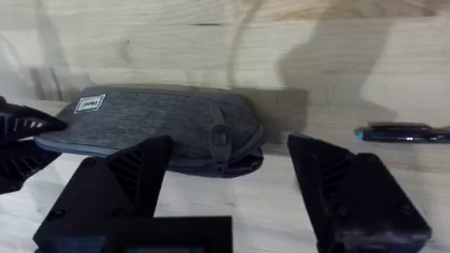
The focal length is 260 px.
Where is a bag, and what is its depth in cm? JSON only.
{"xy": [155, 126], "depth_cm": 23.1}
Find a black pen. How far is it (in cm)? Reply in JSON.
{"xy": [403, 132], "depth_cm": 22.9}
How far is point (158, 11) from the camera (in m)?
0.262
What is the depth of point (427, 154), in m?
0.236
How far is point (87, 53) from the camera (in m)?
0.303
